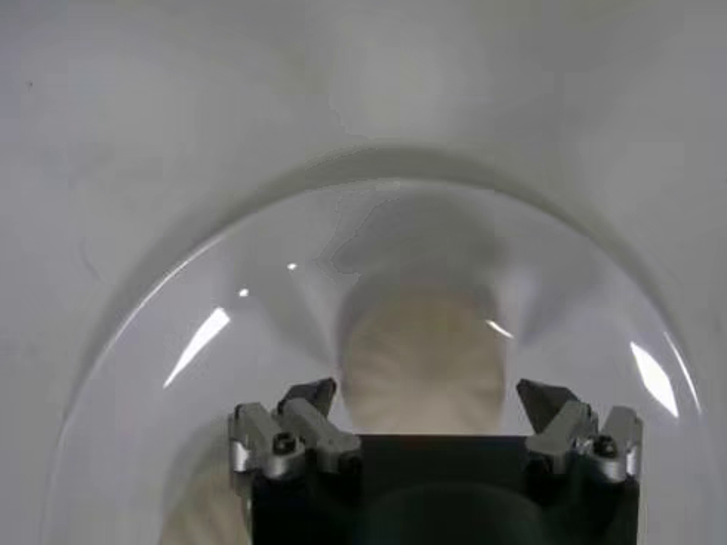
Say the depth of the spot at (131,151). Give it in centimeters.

Somewhere near 25.6 cm.

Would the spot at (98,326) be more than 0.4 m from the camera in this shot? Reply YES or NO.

NO

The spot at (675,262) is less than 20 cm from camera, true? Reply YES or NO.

NO

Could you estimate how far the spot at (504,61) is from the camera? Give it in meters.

0.259 m or so.

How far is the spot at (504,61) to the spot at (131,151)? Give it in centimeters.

It comes to 20.2 cm.

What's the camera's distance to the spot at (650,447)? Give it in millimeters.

I'd say 244 mm.

